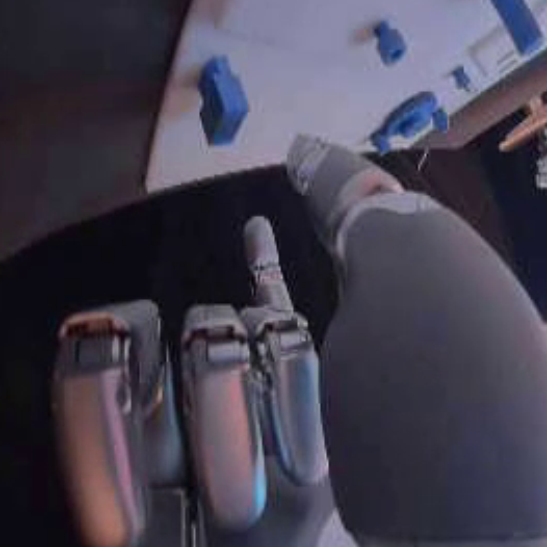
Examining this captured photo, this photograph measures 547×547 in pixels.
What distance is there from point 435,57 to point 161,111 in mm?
191

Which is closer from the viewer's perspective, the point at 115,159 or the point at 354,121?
the point at 115,159

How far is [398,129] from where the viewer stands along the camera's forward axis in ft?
0.83

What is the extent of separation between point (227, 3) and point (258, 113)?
84 mm

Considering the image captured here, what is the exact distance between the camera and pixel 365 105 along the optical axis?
204 millimetres

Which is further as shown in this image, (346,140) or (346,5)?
(346,140)

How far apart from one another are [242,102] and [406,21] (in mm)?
90

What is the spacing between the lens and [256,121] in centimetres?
16.8

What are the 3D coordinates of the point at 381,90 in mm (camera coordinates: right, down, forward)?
(80, -117, 191)

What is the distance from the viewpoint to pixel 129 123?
0.12 metres

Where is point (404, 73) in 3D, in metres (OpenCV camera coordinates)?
(0.094, -0.125, 0.178)

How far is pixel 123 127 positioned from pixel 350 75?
0.13 metres

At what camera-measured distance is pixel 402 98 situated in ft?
0.72

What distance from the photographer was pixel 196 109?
13.4 centimetres

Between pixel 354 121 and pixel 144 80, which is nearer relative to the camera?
pixel 144 80

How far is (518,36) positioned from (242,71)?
0.14 meters

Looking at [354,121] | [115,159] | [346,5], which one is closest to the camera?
[346,5]

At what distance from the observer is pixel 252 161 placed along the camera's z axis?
21.6 cm

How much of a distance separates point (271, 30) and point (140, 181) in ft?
0.39

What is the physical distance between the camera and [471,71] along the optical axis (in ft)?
0.69

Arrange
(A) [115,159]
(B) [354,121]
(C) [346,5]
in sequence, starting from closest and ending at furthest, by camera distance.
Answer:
1. (C) [346,5]
2. (A) [115,159]
3. (B) [354,121]

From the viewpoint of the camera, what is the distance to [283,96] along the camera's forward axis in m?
0.15

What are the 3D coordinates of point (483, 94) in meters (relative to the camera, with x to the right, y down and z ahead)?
(0.289, -0.214, 0.293)
